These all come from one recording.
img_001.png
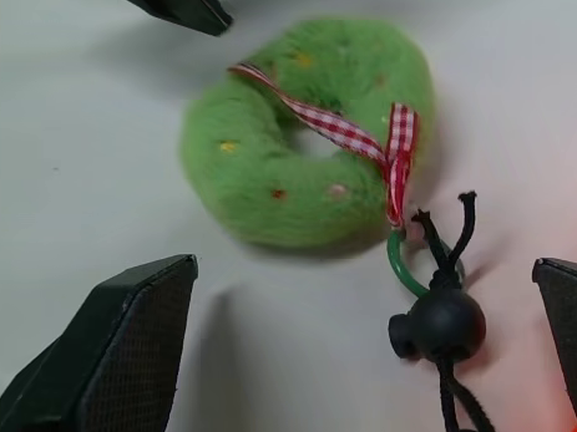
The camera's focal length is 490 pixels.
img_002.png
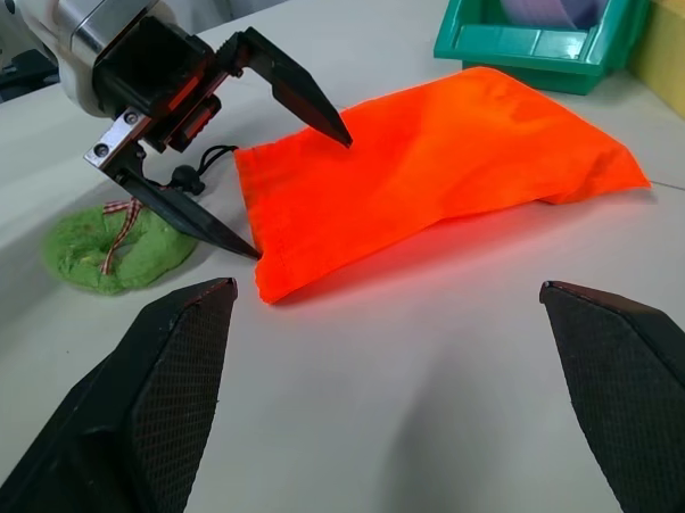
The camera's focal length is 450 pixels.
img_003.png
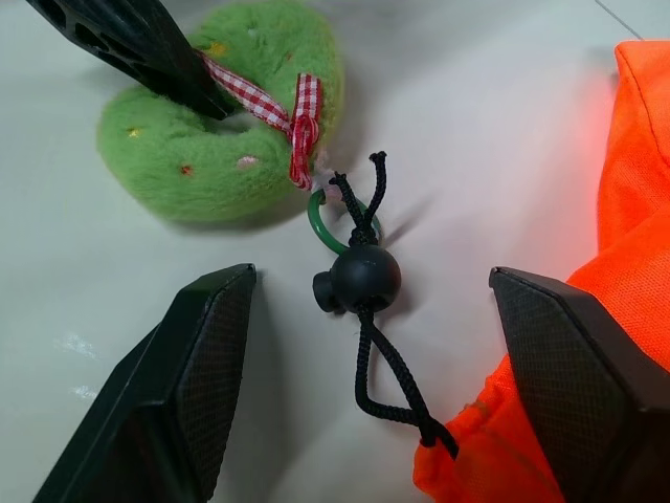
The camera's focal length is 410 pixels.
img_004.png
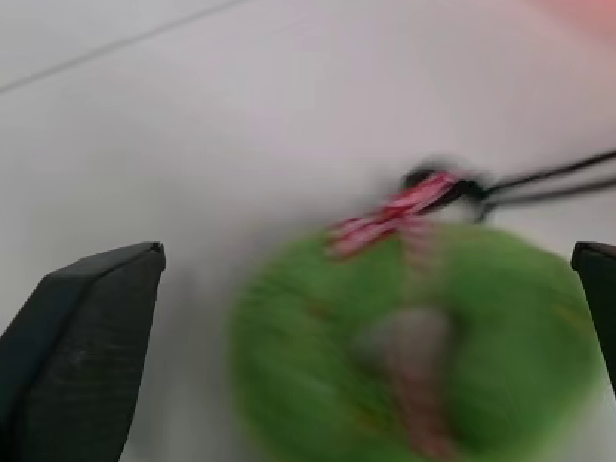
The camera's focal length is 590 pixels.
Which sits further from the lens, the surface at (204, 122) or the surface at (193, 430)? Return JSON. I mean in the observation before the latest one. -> {"answer": "surface at (204, 122)"}
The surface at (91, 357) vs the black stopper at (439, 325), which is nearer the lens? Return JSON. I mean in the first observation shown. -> {"answer": "surface at (91, 357)"}
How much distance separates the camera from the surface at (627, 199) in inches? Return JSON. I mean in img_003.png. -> {"answer_in": 4.9}
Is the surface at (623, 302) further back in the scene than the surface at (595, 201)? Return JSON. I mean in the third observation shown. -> {"answer": false}
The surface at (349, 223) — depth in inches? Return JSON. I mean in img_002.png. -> {"answer_in": 8.6}
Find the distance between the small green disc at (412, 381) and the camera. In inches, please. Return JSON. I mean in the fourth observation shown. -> {"answer_in": 4.0}
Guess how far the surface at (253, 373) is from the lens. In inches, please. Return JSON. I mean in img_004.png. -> {"answer_in": 4.3}
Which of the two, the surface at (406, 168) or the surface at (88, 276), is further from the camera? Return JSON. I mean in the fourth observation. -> {"answer": "surface at (406, 168)"}
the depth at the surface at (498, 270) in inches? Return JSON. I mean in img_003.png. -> {"answer_in": 4.1}
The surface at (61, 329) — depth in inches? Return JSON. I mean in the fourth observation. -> {"answer_in": 2.6}
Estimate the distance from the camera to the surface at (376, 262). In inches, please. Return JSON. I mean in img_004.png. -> {"answer_in": 4.6}
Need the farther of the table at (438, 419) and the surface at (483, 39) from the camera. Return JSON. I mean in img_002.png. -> {"answer": "surface at (483, 39)"}
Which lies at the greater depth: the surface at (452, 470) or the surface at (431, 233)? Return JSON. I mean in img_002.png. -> {"answer": "surface at (431, 233)"}
